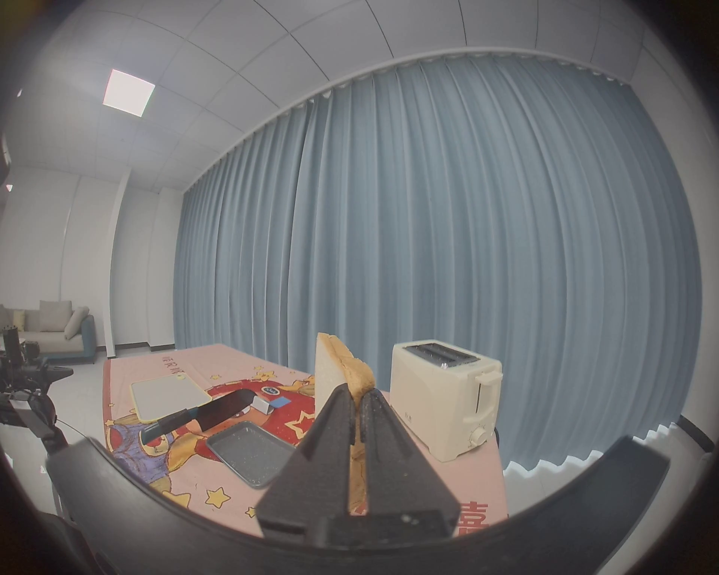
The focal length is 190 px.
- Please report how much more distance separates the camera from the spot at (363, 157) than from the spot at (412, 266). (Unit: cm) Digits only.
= 16.2
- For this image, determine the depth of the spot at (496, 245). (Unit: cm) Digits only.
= 79.6
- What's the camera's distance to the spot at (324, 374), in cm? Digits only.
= 11.7
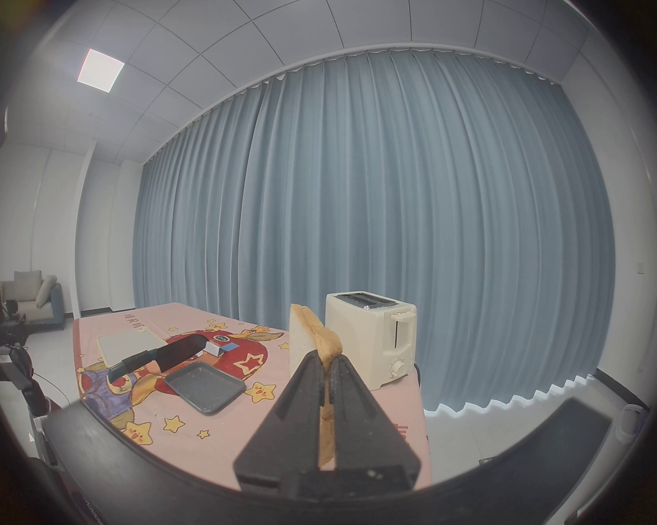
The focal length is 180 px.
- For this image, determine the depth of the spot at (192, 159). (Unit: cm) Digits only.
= 157.4
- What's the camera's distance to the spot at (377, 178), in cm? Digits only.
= 97.7
